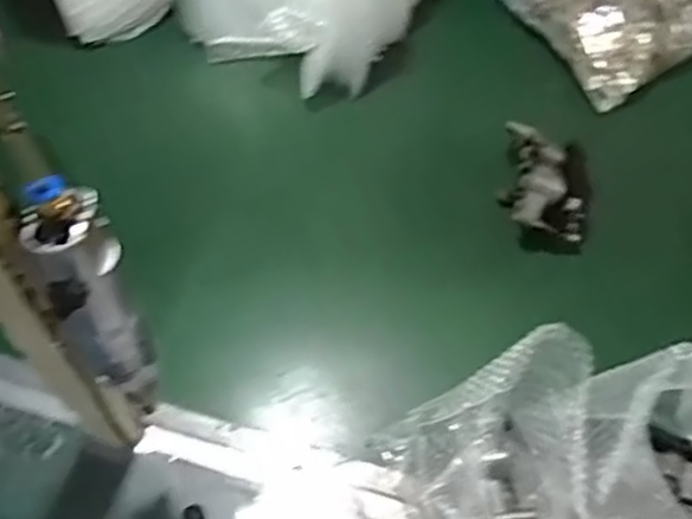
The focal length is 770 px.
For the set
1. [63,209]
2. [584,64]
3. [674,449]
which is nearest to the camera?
[63,209]

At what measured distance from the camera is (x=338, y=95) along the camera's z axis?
0.79 meters

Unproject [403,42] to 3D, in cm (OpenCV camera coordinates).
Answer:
(6.0, -22.8, 81.1)

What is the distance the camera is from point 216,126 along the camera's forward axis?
2.539 ft

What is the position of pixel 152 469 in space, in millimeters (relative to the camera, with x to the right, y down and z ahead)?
(-147, 160, 580)

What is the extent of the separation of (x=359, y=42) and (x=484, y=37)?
0.484 ft

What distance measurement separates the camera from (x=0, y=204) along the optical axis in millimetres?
344

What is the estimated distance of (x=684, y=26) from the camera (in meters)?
0.77

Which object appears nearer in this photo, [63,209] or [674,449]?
[63,209]

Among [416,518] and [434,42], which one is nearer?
[416,518]

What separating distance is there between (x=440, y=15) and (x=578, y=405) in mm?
487

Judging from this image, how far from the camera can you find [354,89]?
77.3 centimetres

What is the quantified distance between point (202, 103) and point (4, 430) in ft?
1.21

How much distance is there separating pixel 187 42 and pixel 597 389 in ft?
1.81

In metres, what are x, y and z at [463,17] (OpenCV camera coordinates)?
(0.124, -0.256, 0.819)

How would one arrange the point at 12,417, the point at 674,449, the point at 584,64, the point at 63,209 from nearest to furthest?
the point at 63,209, the point at 674,449, the point at 12,417, the point at 584,64

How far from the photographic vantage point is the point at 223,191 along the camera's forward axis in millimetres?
763

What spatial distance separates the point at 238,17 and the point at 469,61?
23.6 cm

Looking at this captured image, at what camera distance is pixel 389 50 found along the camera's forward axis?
0.81 metres

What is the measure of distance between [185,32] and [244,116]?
11.9 cm

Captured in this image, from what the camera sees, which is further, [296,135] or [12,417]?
[296,135]

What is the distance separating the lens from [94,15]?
0.77m

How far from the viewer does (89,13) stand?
764mm
